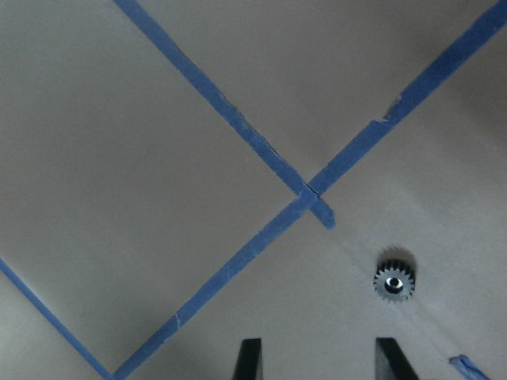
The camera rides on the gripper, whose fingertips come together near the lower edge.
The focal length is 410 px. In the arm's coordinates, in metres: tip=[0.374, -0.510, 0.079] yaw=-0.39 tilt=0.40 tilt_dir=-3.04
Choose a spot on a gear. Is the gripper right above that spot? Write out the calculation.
Gear: at (395, 279)
Where the gripper would land: (360, 277)
Error right in the image ≈ 0.020 m
Error up in the image ≈ 0.002 m
Image right, in the arm's axes = (cos(yaw), sin(yaw)) = (cos(-0.39), sin(-0.39)) = (0.925, -0.380)
Image up, in the arm's axes = (-sin(yaw), cos(yaw)) = (0.380, 0.925)
Move = error right × image right + error up × image up = 0.020 × (0.925, -0.380) + 0.002 × (0.380, 0.925) = (0.019, -0.006) m
New position = tip + move = (0.374, -0.510) + (0.019, -0.006) = (0.393, -0.516) m
Length of the move = √(0.019² + (-0.006)²) = 0.01992 m
Lined up (within 0.02 m)? 0.01992 < 0.02, so yes
